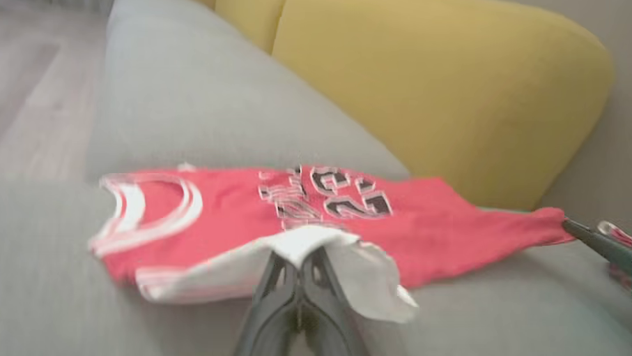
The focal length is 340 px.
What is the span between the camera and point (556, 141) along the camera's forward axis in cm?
69.9

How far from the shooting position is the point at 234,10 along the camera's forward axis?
1976 mm

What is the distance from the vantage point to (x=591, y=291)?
0.375 m

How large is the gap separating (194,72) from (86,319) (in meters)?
0.633

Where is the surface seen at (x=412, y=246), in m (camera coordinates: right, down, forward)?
(0.089, 0.063, 0.316)

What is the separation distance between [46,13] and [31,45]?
909 millimetres

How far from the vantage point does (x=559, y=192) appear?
79.1cm

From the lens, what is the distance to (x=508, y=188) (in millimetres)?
722

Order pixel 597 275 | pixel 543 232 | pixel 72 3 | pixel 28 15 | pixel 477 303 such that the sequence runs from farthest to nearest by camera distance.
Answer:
pixel 72 3 → pixel 28 15 → pixel 597 275 → pixel 543 232 → pixel 477 303

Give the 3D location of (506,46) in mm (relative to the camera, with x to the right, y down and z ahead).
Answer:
(333, -229, 634)

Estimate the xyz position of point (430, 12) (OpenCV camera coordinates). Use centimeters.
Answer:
(25.1, -36.4, 80.3)

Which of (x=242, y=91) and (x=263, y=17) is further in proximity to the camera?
(x=263, y=17)

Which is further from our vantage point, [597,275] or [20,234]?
[597,275]

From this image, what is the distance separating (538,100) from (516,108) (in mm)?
39

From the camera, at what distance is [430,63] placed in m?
0.757

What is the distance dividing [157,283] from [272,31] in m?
1.496

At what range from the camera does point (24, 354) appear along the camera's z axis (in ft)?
0.456

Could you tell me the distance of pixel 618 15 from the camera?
745 mm

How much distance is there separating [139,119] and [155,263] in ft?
1.140

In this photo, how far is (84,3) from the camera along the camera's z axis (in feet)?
9.145

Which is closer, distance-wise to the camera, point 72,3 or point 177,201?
point 177,201

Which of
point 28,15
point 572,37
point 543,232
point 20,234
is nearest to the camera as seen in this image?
point 20,234

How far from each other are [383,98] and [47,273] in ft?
2.596
